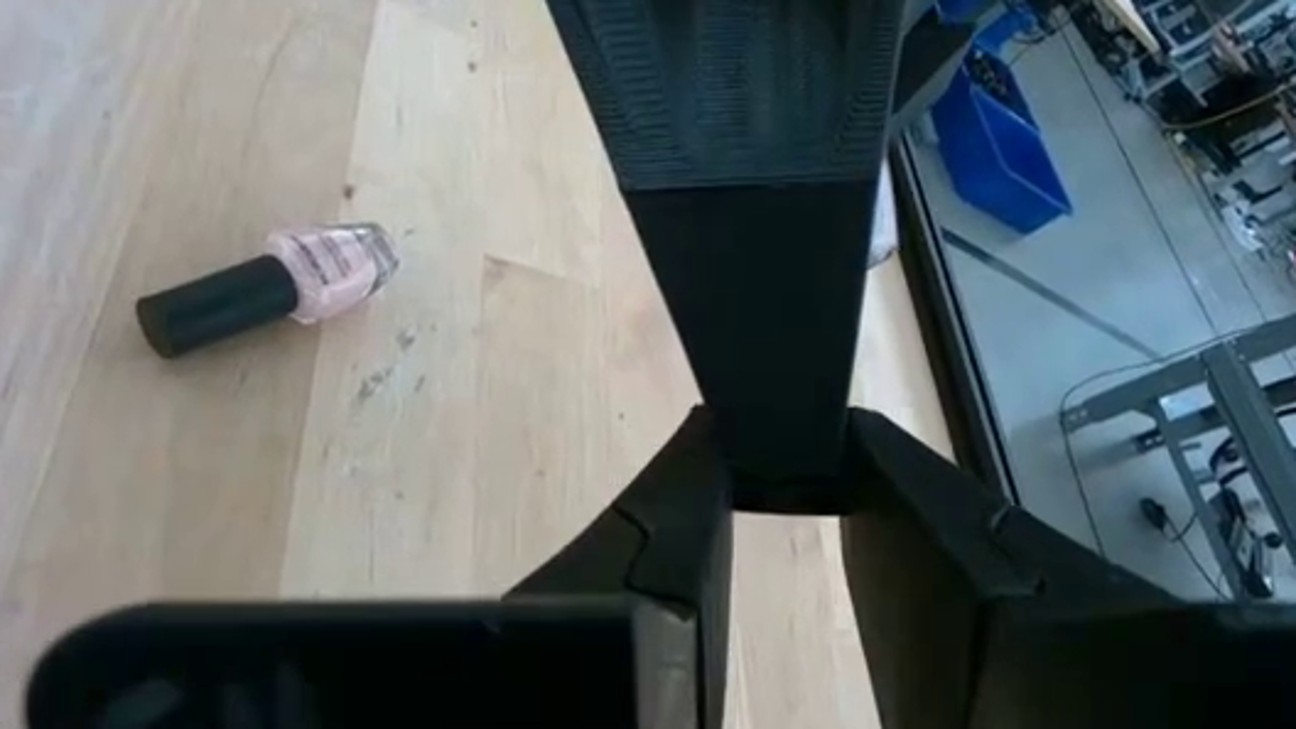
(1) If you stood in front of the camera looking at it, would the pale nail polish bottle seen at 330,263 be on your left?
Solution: no
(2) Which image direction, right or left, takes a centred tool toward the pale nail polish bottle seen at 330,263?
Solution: left
